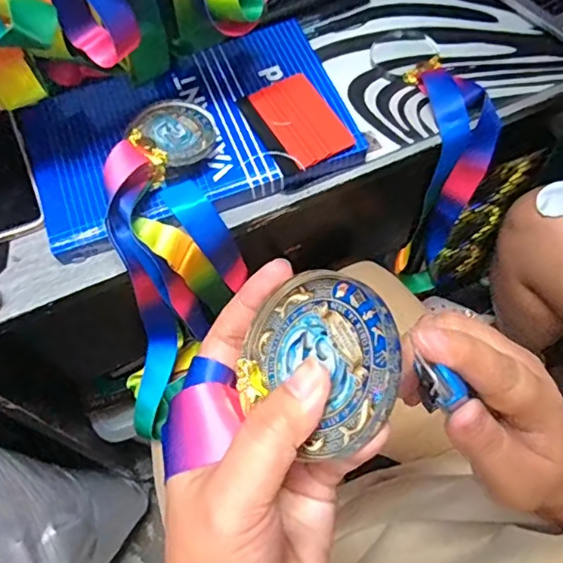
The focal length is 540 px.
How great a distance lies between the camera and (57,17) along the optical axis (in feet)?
1.230

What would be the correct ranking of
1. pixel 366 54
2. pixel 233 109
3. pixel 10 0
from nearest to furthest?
pixel 10 0 → pixel 233 109 → pixel 366 54

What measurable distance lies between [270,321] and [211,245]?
0.274 metres

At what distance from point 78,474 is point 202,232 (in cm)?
46.4

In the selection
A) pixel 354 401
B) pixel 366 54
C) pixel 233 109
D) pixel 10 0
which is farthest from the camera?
pixel 366 54

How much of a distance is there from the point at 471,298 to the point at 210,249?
690mm

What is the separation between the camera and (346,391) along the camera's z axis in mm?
190

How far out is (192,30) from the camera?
1.492ft

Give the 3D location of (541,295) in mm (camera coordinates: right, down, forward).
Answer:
(334, 18, 694)

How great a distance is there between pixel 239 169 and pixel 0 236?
0.216 metres

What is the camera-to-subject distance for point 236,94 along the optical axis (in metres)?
0.519

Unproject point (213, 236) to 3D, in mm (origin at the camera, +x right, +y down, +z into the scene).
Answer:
(-60, -39, 482)

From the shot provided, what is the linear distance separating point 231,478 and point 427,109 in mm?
450

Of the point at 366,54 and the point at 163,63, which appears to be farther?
the point at 366,54

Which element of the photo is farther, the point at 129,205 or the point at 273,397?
the point at 129,205

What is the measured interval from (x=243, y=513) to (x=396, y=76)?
482mm

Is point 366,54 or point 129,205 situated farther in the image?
point 366,54

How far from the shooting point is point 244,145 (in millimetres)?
490

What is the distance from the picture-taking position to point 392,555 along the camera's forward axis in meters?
0.326

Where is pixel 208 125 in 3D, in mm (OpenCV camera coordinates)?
(-62, -134, 470)

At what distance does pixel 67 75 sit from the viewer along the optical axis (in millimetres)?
461

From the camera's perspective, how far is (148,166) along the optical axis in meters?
0.456

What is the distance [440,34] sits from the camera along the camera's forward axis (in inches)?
22.69
